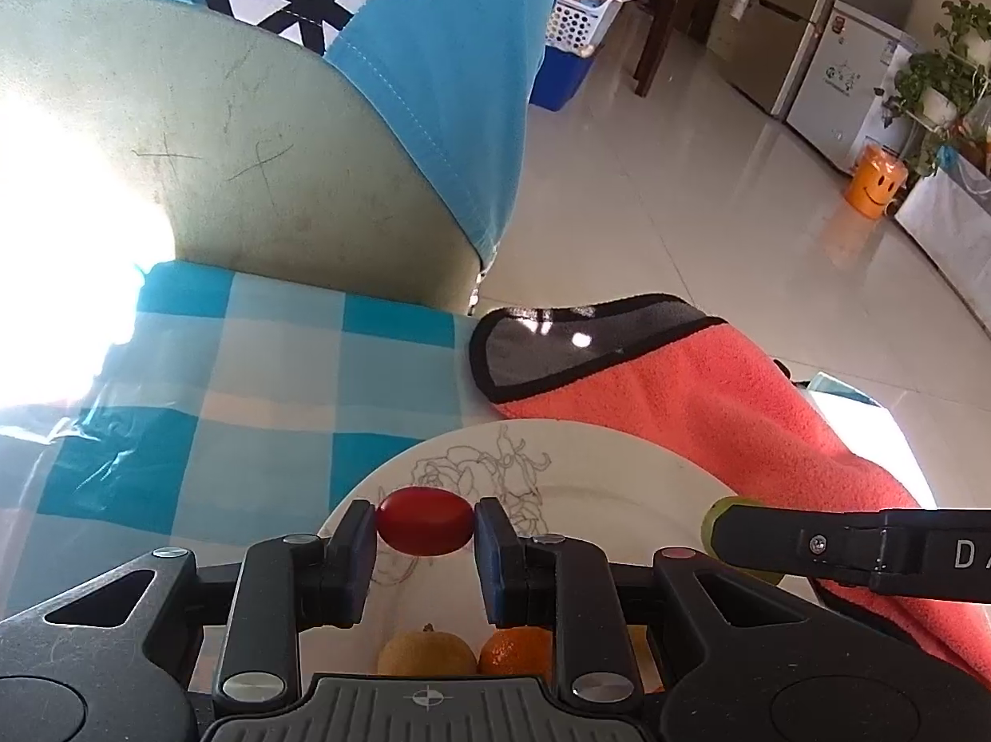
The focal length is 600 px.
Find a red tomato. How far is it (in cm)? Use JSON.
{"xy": [422, 522], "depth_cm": 13.8}
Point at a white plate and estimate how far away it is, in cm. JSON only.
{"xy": [612, 490], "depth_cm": 23.4}
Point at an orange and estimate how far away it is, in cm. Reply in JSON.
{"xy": [524, 649], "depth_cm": 15.6}
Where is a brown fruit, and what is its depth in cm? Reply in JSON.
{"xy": [426, 652], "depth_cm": 15.5}
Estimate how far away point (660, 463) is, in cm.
24.3
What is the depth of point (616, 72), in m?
2.104
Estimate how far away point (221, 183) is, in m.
0.264
